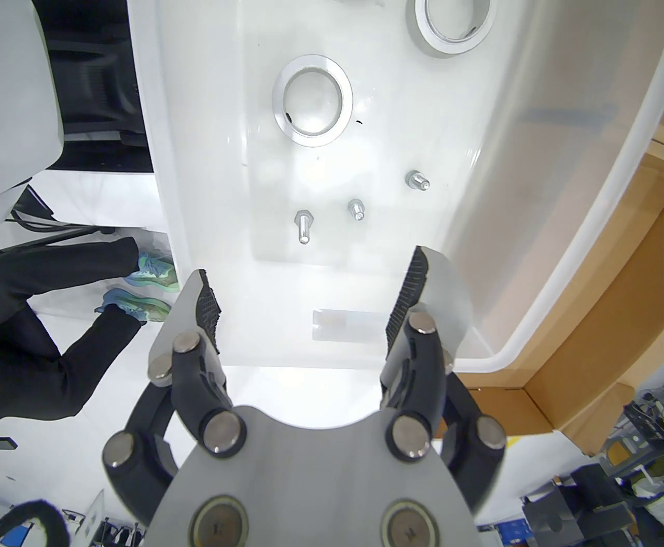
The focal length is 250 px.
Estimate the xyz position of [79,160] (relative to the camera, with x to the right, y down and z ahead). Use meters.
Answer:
(-0.489, -0.217, 0.492)

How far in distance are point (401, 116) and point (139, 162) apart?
568 mm

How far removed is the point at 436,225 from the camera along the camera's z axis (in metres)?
0.205

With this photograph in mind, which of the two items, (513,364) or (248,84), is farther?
(513,364)

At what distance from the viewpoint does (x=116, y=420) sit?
170.2 cm

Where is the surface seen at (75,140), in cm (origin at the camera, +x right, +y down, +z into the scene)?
(-52.1, -27.2, 51.2)

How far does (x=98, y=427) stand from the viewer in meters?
1.778

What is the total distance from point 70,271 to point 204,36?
0.816 metres

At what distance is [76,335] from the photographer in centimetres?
118.5

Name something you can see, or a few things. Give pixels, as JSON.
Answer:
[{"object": "clear tray", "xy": [509, 154]}, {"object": "shiny ring", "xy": [311, 102]}]

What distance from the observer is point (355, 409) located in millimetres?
358

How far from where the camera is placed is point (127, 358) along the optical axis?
4.404ft

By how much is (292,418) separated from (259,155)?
1.196 ft

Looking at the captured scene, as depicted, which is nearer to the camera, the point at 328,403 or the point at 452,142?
the point at 452,142

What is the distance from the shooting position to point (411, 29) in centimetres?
13.8

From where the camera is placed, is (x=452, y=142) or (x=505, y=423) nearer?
(x=452, y=142)

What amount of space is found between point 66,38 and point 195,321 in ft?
2.141

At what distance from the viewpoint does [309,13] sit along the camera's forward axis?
13.5 cm
